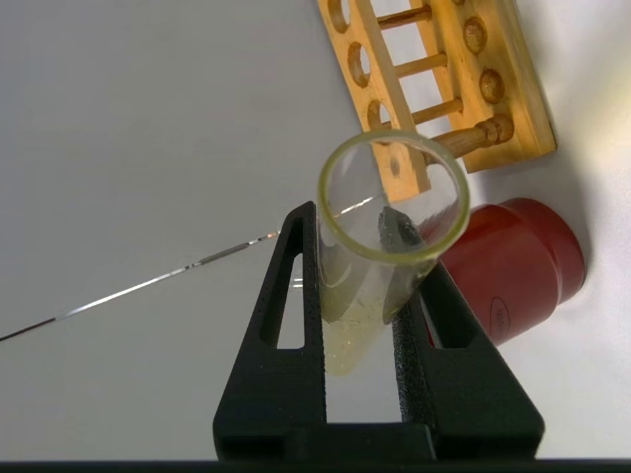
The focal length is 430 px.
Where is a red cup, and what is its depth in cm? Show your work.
Position in the image: (513, 261)
Opposite edges: (481, 207), (550, 314)
Apparent span = √((550 - 481)² + (314 - 207)²) = 127 px
Physical span ≈ 7.0 cm
Depth = focal length · physical span / apparent span = 430 · 7.0 / 127 = 23.7 cm
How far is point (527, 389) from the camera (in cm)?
33.7
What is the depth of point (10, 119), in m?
0.36
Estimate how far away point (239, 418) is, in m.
0.07
